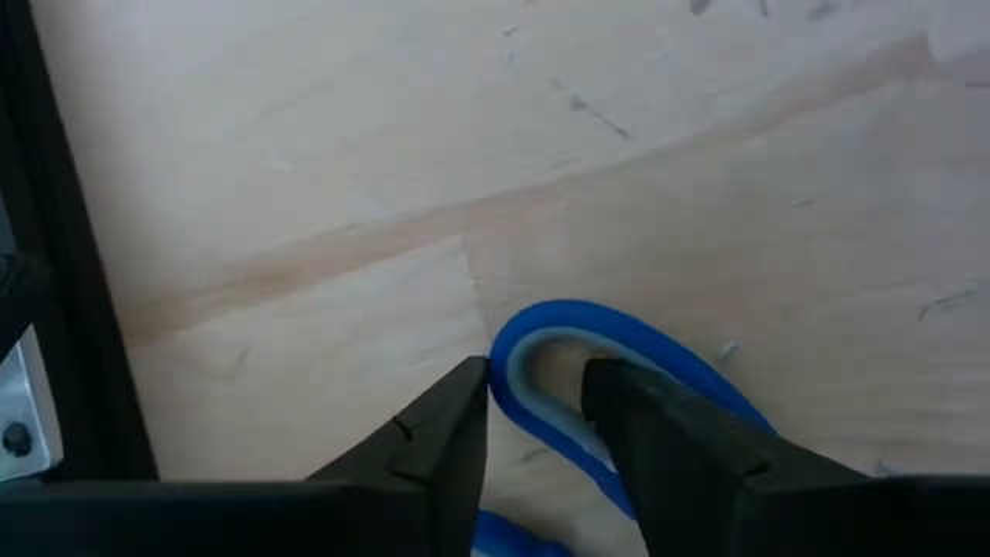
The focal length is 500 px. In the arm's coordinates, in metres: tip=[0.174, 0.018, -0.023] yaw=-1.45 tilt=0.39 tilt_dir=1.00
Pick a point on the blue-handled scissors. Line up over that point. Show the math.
Blue-handled scissors: at (656, 342)
Spot straight below the gripper: (545, 370)
Offset right in the picture ≈ 0.023 m
Offset up in the picture ≈ 0.011 m
Picture right, in the arm's axes = (cos(yaw), sin(yaw)) = (cos(-1.45), sin(-1.45)) = (0.121, -0.993)
Picture up, in the arm's axes = (-sin(yaw), cos(yaw)) = (0.993, 0.121)
Move = offset right · picture right + offset up · picture up = 0.023 · (0.121, -0.993) + 0.011 · (0.993, 0.121) = (0.014, -0.022) m
Target = tip + move = (0.174, 0.018) + (0.014, -0.022) = (0.188, -0.004) m
Length of the move = √(0.014² + (-0.022)²) = 0.026 m
Lined up to begin with (within 0.02 m)? 0.026 ≥ 0.02, so no
